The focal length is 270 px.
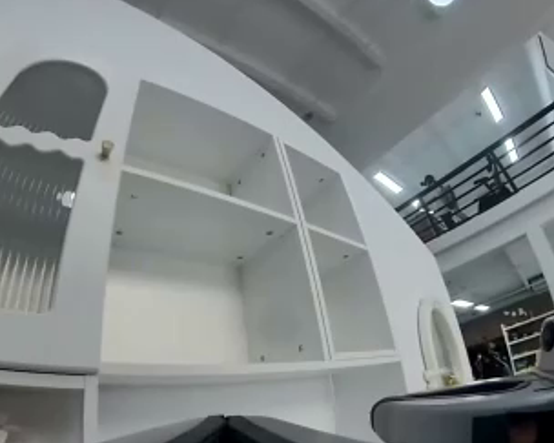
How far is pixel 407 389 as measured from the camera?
595 millimetres

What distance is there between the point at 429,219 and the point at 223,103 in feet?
13.21

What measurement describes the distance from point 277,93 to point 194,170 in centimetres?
453.3

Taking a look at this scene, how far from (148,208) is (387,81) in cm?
560.6

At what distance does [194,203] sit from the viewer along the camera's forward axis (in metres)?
0.51

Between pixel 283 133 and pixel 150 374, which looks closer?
pixel 150 374

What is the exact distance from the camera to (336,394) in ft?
2.34

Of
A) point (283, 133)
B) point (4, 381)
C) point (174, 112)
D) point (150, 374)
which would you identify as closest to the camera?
point (4, 381)

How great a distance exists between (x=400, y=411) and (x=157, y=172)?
2.643 ft

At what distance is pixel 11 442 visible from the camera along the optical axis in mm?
202

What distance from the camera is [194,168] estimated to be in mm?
840

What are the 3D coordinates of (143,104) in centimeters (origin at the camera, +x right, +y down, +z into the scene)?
(-31.6, -30.3, 62.8)

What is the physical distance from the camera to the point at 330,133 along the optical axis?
5782mm

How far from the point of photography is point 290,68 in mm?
4536

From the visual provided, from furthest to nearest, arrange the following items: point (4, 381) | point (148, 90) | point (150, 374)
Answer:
1. point (148, 90)
2. point (150, 374)
3. point (4, 381)

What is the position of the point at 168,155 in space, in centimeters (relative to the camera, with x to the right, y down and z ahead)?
(-30.9, -20.3, 77.7)

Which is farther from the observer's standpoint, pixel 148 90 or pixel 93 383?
pixel 148 90

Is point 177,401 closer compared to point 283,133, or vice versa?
point 177,401

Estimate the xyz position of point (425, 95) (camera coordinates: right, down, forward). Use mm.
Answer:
(2551, -2199, 4577)

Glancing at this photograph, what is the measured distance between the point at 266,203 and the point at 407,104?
5090 mm

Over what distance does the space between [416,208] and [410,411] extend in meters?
4.96

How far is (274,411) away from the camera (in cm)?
57.2

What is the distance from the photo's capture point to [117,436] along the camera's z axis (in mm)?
336
